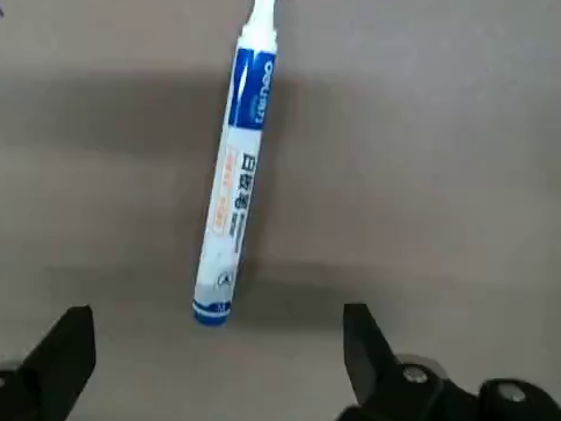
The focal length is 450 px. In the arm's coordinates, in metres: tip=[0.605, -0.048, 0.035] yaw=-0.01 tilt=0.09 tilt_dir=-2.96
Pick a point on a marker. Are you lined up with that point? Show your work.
Marker: pixel (237, 151)
Where the gripper would land: (229, 287)
Offset right in the image ≈ 0.003 m
Offset up in the image ≈ 0.054 m
Image right, in the arm's axes = (cos(yaw), sin(yaw)) = (cos(-0.01), sin(-0.01)) = (1.000, -0.010)
Image up, in the arm's axes = (-sin(yaw), cos(yaw)) = (0.010, 1.000)
Move = offset right × image right + offset up × image up = 0.003 × (1.000, -0.010) + 0.054 × (0.010, 1.000) = (0.004, 0.054) m
Goal = tip + move = (0.605, -0.048) + (0.004, 0.054) = (0.609, 0.006) m
Distance to move = √(0.004² + 0.054²) = 0.054 m
Lined up (within 0.02 m)? 0.054 ≥ 0.02, so no
